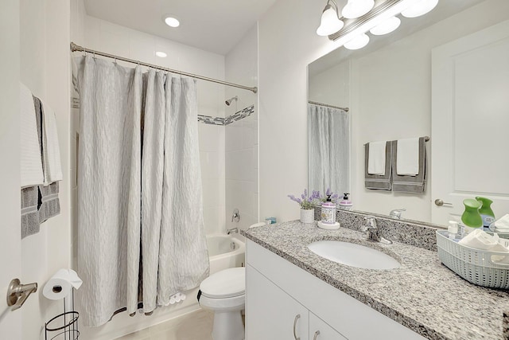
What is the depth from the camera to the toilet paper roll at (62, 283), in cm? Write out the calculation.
Edges: (44, 296), (77, 273)
Physical size parallel to the image plane ≈ 21.5 cm
Apparent size = √((77 − 44)² + (296 − 273)²) = 40 px
Focal length ≈ 220 px
Distance from the camera = focal length × physical size ÷ apparent size = 220 × 21.5 ÷ 40 = 118.2 cm
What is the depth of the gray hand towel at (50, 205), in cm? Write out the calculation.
Edges: (41, 185), (42, 223)
Physical size parallel to the image plane ≈ 16.7 cm
Apparent size = √((42 − 41)² + (223 − 185)²) = 38 px
Distance from the camera = focal length × physical size ÷ apparent size = 220 × 16.7 ÷ 38 = 96.7 cm
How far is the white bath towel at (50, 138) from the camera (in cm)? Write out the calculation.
Edges: (42, 101), (45, 185)
Physical size parallel to the image plane ≈ 38.5 cm
Apparent size = √((45 − 42)² + (185 − 101)²) = 84 px
Distance from the camera = focal length × physical size ÷ apparent size = 220 × 38.5 ÷ 84 = 100.8 cm
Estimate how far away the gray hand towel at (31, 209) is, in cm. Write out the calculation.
Edges: (30, 186), (30, 235)
Physical size parallel to the image plane ≈ 17.4 cm
Apparent size = 235 − 186 = 49 px
Distance from the camera = focal length × physical size ÷ apparent size = 220 × 17.4 ÷ 49 = 78.1 cm
